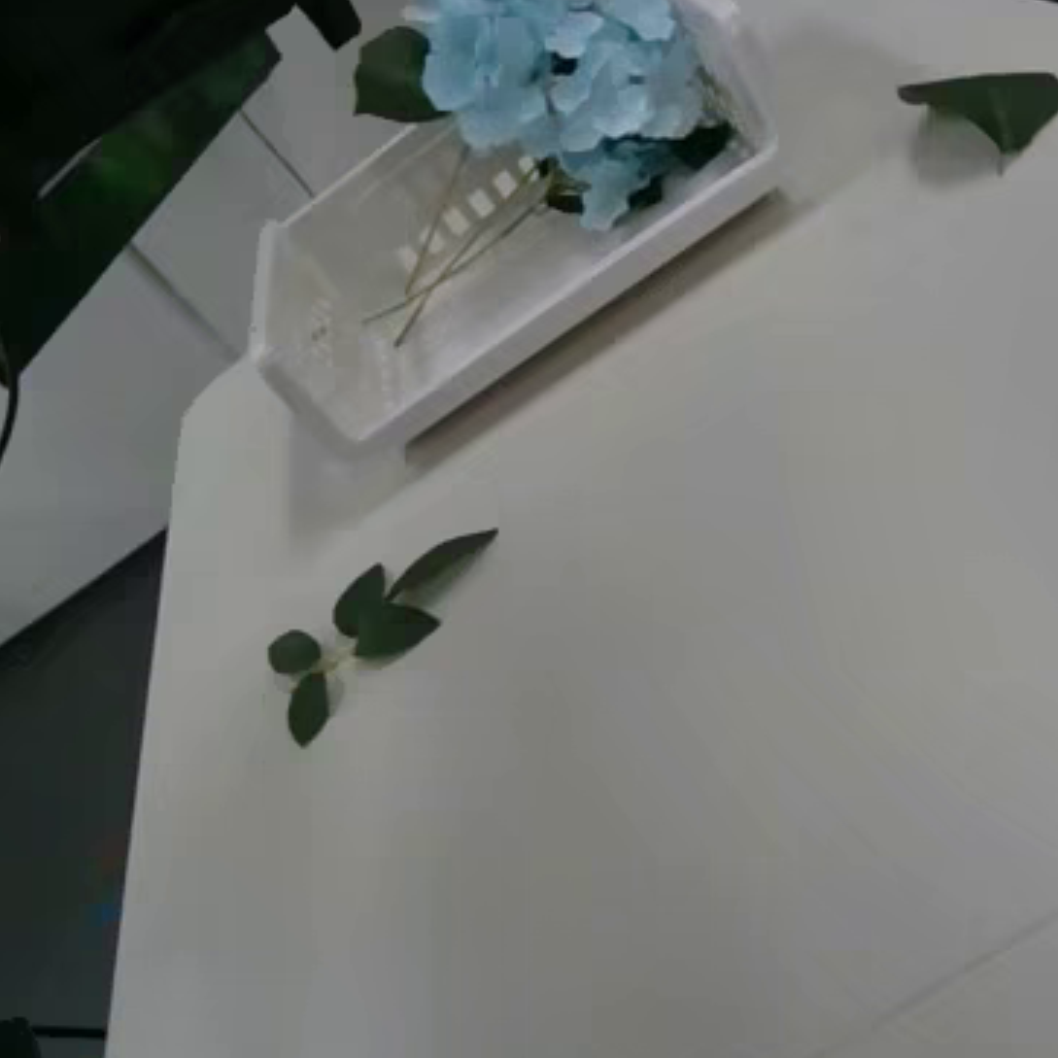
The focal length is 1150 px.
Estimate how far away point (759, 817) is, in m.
0.420
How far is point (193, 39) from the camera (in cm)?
35.2
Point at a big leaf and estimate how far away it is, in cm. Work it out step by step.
Position in the image: (392, 71)
Endpoints: (397, 27), (397, 120)
Apparent size = 120 - 27 = 93 px
Actual size ≈ 6.5 cm
Depth = focal length × actual size / apparent size = 1150 × 6.5 / 93 = 80.4 cm
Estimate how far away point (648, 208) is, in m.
0.794
